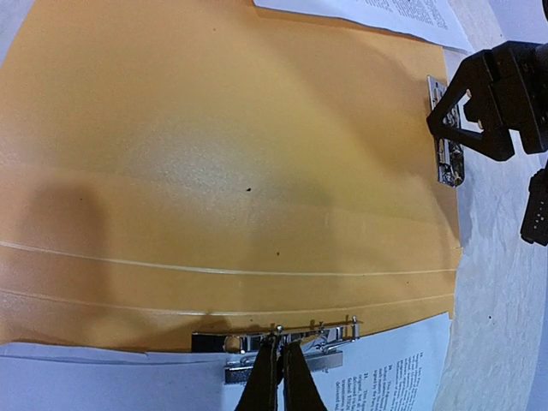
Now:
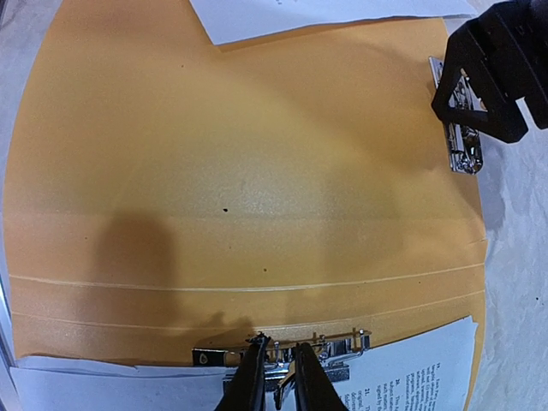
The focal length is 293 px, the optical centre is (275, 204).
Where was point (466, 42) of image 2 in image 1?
[478, 66]
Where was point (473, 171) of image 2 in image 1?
[454, 185]
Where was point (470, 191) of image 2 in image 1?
[450, 202]
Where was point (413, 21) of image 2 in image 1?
[419, 43]
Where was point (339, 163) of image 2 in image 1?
[349, 159]
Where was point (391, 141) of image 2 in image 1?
[393, 146]
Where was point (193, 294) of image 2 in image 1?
[202, 274]
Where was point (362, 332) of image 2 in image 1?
[355, 321]
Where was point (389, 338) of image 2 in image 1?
[377, 330]
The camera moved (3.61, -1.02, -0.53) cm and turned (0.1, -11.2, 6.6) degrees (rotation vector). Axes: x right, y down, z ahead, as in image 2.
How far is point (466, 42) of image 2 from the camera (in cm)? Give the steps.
Same point in image 1: (478, 66)
Lens distortion: too large to triangulate
Estimated depth ≈ 11.2 cm
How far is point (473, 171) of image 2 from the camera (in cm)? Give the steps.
Same point in image 1: (454, 185)
Lens distortion: too large to triangulate
Estimated depth ≈ 18.5 cm
